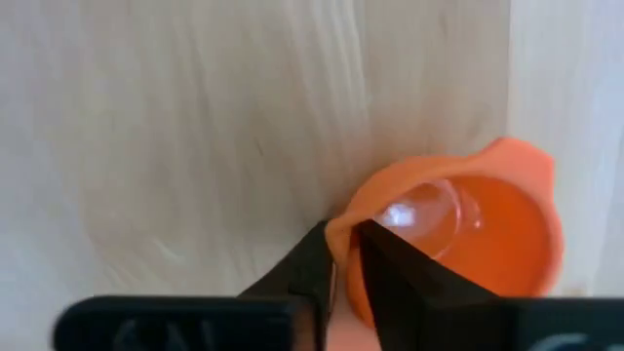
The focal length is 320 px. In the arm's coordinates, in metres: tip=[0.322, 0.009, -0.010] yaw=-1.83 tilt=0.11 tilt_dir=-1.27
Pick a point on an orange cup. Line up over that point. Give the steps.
Orange cup: at (456, 234)
Spot straight below the gripper: (344, 231)
Offset right in the image ~ 0.040 m
Offset up in the image ~ -0.001 m
Image right, in the arm's axes = (cos(yaw), sin(yaw)) = (cos(-1.83), sin(-1.83)) = (-0.256, -0.967)
Image up, in the arm's axes = (-sin(yaw), cos(yaw)) = (0.967, -0.256)
Move = offset right * image right + offset up * image up = 0.040 * (-0.256, -0.967) + (-0.001) * (0.967, -0.256) = (-0.011, -0.038) m
Target = tip + move = (0.322, 0.009) + (-0.011, -0.038) = (0.311, -0.029) m
Length of the move = sqrt((-0.011)**2 + (-0.038)**2) = 0.040 m
Lined up before moving (within 0.02 m)? 0.040 >= 0.02, so no
